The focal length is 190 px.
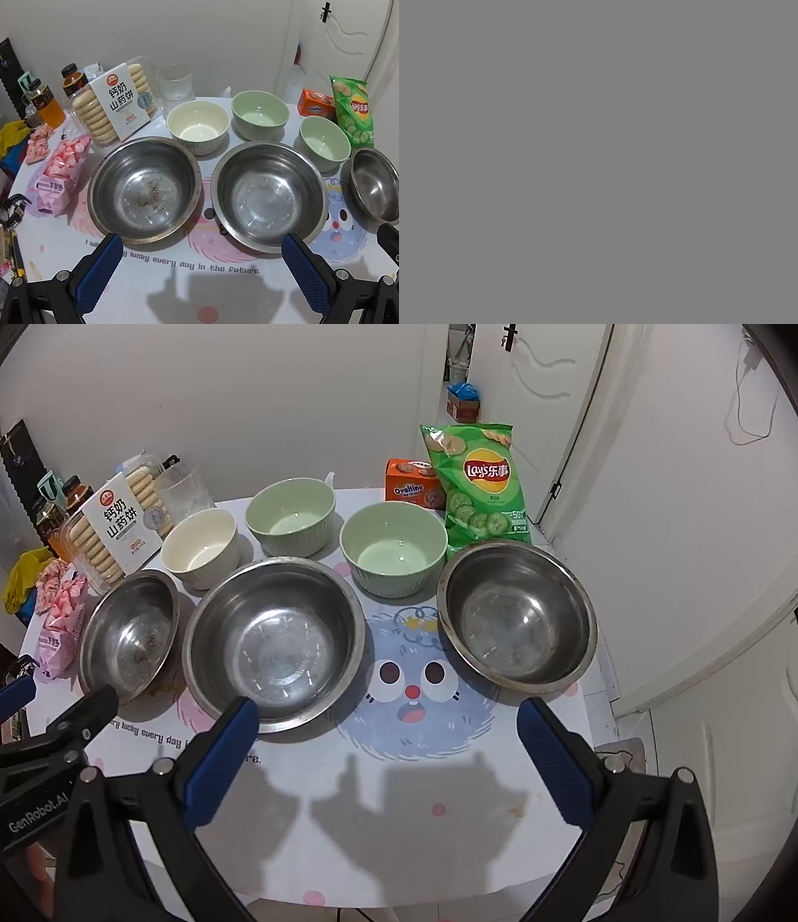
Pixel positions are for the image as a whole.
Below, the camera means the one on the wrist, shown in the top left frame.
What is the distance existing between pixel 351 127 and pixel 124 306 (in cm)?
55.0

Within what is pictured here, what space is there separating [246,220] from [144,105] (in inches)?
12.39

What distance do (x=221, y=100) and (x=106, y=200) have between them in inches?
13.74

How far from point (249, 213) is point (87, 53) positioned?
46.60 inches

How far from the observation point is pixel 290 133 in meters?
0.392

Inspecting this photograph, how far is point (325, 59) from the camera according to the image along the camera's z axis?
4.264 ft

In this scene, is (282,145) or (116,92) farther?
(116,92)

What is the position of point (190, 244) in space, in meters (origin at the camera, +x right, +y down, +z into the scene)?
(-0.013, 0.123, 0.269)

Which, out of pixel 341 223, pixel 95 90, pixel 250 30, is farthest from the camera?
pixel 250 30

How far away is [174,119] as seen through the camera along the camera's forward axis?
365 mm

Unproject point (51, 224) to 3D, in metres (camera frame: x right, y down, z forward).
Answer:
(-0.305, 0.119, 0.289)

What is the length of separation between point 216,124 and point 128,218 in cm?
24.8

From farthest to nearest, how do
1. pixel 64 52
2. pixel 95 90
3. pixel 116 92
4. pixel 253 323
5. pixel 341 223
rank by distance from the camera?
pixel 64 52, pixel 116 92, pixel 95 90, pixel 341 223, pixel 253 323

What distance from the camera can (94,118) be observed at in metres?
0.336

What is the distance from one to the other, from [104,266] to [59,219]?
0.329 metres

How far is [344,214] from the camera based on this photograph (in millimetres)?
275

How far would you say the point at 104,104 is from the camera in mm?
330

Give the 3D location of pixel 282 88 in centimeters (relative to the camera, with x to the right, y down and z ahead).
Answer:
(49.3, -44.7, 101.6)

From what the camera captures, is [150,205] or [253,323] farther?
[150,205]

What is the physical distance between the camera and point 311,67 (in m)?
1.608

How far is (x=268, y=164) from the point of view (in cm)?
32.2

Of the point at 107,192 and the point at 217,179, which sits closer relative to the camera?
the point at 217,179

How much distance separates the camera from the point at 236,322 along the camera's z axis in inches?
7.66
